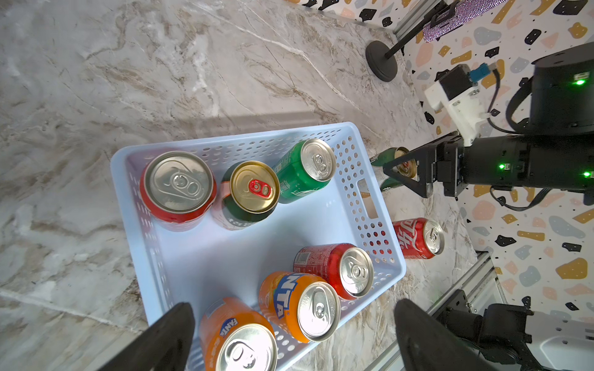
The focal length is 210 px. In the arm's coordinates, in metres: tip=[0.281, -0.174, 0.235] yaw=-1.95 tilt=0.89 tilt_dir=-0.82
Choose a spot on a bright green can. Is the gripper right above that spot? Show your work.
Bright green can: pixel (306, 168)
Where the gripper would land: (217, 280)
Error right in the picture ~ 0.072 m
Error up in the picture ~ 0.124 m
Picture right, in the arm's axes = (cos(yaw), sin(yaw)) = (cos(-1.95), sin(-1.95)) = (-0.370, -0.929)
Picture up, in the arm's axes = (-sin(yaw), cos(yaw)) = (0.929, -0.370)
Move = error right * picture right + error up * picture up = 0.072 * (-0.370, -0.929) + 0.124 * (0.929, -0.370) = (0.089, -0.113) m
New position = tip + move = (0.281, -0.174) + (0.089, -0.113) = (0.370, -0.287) m
Distance to move = sqrt(0.089**2 + (-0.113)**2) = 0.144 m
Lined up (within 0.02 m)? 0.144 >= 0.02, so no
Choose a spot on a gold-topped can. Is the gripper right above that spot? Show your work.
Gold-topped can: pixel (246, 201)
Where the gripper would land: (217, 280)
Error right in the picture ~ 0.003 m
Error up in the picture ~ 0.076 m
Picture right, in the arm's axes = (cos(yaw), sin(yaw)) = (cos(-1.95), sin(-1.95)) = (-0.370, -0.929)
Picture up, in the arm's axes = (-sin(yaw), cos(yaw)) = (0.929, -0.370)
Move = error right * picture right + error up * picture up = 0.003 * (-0.370, -0.929) + 0.076 * (0.929, -0.370) = (0.069, -0.031) m
New position = tip + move = (0.281, -0.174) + (0.069, -0.031) = (0.350, -0.205) m
Distance to move = sqrt(0.069**2 + (-0.031)**2) = 0.076 m
Lined up (within 0.02 m)? 0.076 >= 0.02, so no
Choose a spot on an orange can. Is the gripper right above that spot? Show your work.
Orange can: pixel (298, 299)
Where the gripper would land: (217, 280)
Error right in the picture ~ 0.063 m
Error up in the picture ~ -0.013 m
Picture right, in the arm's axes = (cos(yaw), sin(yaw)) = (cos(-1.95), sin(-1.95)) = (-0.370, -0.929)
Picture up, in the arm's axes = (-sin(yaw), cos(yaw)) = (0.929, -0.370)
Move = error right * picture right + error up * picture up = 0.063 * (-0.370, -0.929) + (-0.013) * (0.929, -0.370) = (-0.035, -0.054) m
New position = tip + move = (0.281, -0.174) + (-0.035, -0.054) = (0.246, -0.228) m
Distance to move = sqrt((-0.035)**2 + (-0.054)**2) = 0.064 m
Lined up (within 0.02 m)? 0.064 >= 0.02, so no
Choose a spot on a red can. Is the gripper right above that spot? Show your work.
Red can: pixel (419, 233)
Where the gripper would land: (217, 280)
Error right in the picture ~ 0.288 m
Error up in the picture ~ 0.062 m
Picture right, in the arm's axes = (cos(yaw), sin(yaw)) = (cos(-1.95), sin(-1.95)) = (-0.370, -0.929)
Picture up, in the arm's axes = (-sin(yaw), cos(yaw)) = (0.929, -0.370)
Move = error right * picture right + error up * picture up = 0.288 * (-0.370, -0.929) + 0.062 * (0.929, -0.370) = (-0.049, -0.290) m
New position = tip + move = (0.281, -0.174) + (-0.049, -0.290) = (0.232, -0.464) m
Distance to move = sqrt((-0.049)**2 + (-0.290)**2) = 0.294 m
Lined up (within 0.02 m)? 0.294 >= 0.02, so no
